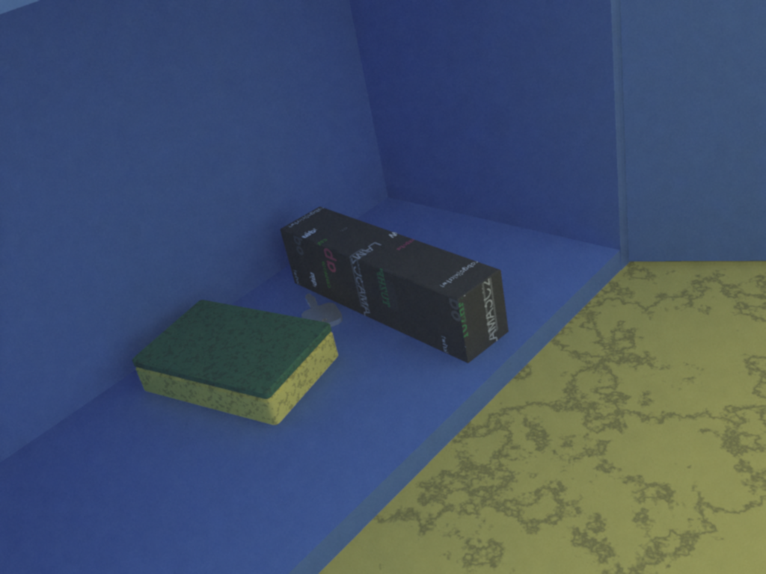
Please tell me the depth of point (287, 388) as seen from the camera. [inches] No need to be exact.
20
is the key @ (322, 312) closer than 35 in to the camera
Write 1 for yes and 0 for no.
1
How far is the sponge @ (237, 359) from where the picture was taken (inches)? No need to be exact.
21
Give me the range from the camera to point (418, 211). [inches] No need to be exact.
28
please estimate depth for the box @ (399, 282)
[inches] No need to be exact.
21
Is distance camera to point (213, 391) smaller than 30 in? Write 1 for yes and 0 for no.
1
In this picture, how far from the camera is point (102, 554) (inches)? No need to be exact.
18
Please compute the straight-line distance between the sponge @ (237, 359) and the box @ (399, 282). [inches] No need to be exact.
4
